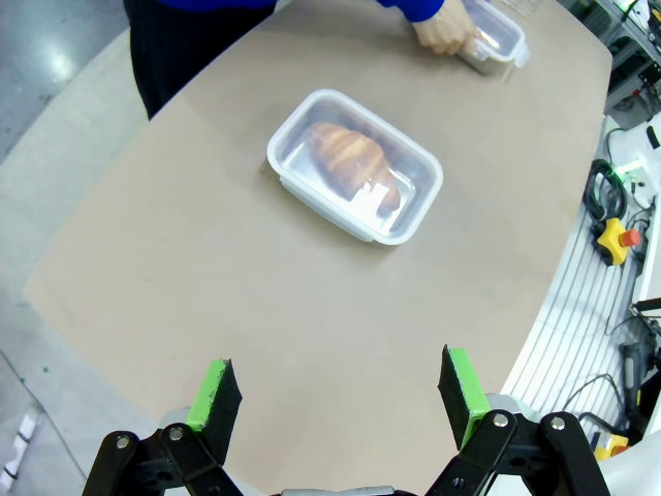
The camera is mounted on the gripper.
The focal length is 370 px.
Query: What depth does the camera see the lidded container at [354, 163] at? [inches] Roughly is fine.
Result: 17
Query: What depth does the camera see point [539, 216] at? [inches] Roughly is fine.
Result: 21
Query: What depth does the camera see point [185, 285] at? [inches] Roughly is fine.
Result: 16
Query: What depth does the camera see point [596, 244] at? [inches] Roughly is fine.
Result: 28
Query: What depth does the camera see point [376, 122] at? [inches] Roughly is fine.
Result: 17
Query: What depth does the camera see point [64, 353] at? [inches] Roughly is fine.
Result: 45
